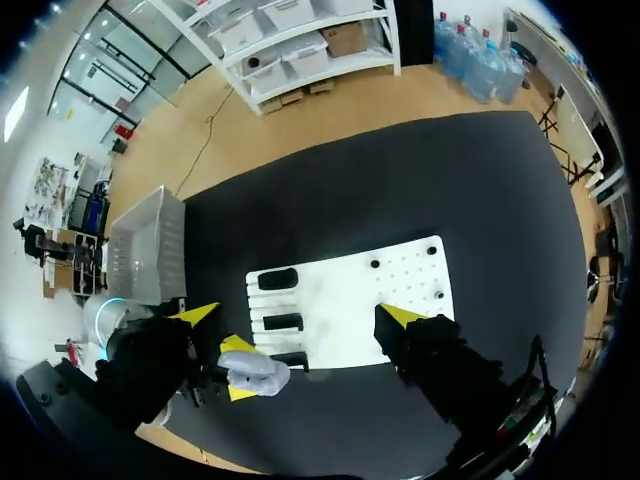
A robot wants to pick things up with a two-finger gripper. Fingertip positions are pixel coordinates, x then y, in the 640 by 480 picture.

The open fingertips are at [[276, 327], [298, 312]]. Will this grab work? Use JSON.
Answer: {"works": false, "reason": "too_narrow"}

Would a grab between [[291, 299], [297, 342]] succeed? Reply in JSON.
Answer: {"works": true}

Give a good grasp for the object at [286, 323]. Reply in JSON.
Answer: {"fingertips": [[286, 305], [288, 334]]}

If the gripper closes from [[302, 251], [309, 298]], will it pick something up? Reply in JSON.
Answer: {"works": false, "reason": "slips"}

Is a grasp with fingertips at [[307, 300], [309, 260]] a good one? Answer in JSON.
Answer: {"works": false, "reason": "slips"}

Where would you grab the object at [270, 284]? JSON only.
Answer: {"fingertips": [[280, 263], [284, 296]]}

